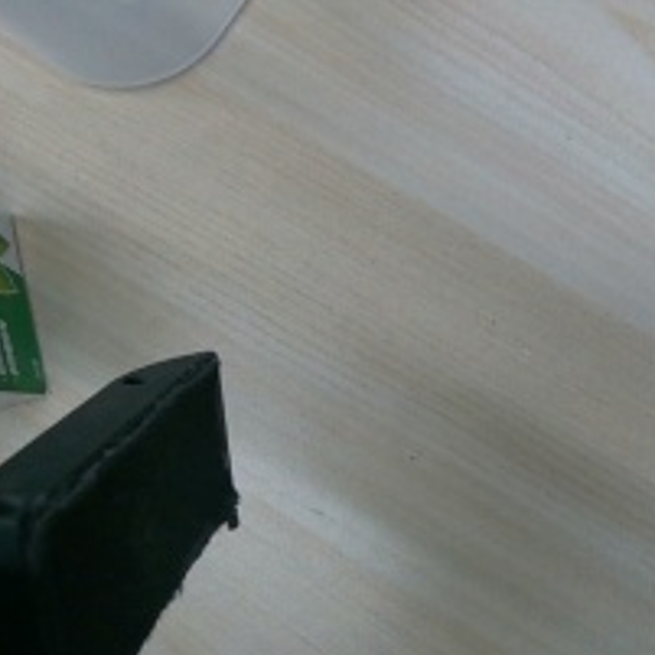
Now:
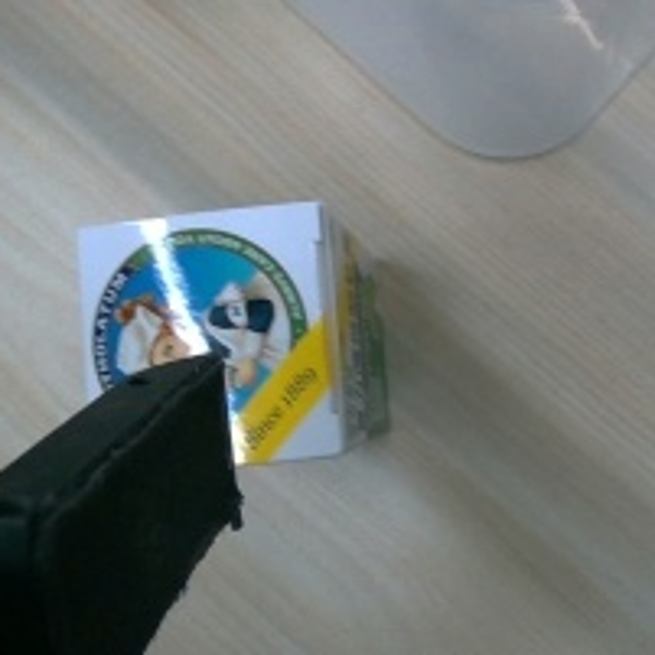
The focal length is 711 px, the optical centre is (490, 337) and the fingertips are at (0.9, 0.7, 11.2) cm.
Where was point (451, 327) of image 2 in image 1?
[101, 272]
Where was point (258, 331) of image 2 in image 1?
out of view
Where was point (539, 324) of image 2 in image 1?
[196, 253]
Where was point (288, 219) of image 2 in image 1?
out of view
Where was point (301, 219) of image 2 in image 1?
out of view
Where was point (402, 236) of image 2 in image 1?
[37, 186]
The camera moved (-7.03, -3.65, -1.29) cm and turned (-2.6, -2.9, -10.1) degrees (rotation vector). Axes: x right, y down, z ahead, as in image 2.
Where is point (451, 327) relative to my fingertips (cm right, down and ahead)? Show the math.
Same point in image 1: (101, 272)
Lens distortion: small
Corrected for the turn = (101, 272) rotated by (2.6, 2.9, 10.1) degrees = (163, 178)
Parallax in x = 163 - 451 = -288 px
Pixels from centre = 163 - 490 = -327 px
Depth = (focal length * move right - pixels from centre * move ahead) / parallax = (711 * (-7.03) - (-327) * (-1.29)) / (-288) = (-4998.33 - 421.83) / (-288) = -5420.16 / (-288) = 18.8 cm
Right of the camera = (x - centre x) * depth / focal length = (451 - 490) * 18.8 / 711 = -1.0 cm
Down from the camera = (y - centre y) * depth / focal length = (327 - 337) * 18.8 / 711 = -0.3 cm
From the fingertips = (right, down, depth) - fingertips = (-1.0, -0.3, 18.8) - (0.9, 0.7, 11.2) = (-1.9, -1.0, 7.6) cm
Is that point where the fingertips would close? no
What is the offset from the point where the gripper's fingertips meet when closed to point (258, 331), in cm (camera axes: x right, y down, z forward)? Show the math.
Same point in image 1: out of view, so can't triangulate
Estimated depth: about 12.2 cm
Right of the camera = (x - centre x) * depth / focal length = (258 - 490) * 12.2 / 711 = -4.0 cm
Down from the camera = (y - centre y) * depth / focal length = (331 - 337) * 12.2 / 711 = -0.1 cm
From the fingertips = (right, down, depth) - fingertips = (-4.0, -0.1, 12.2) - (0.9, 0.7, 11.2) = (-4.9, -0.8, 1.0) cm
Is that point where the fingertips would close? maybe
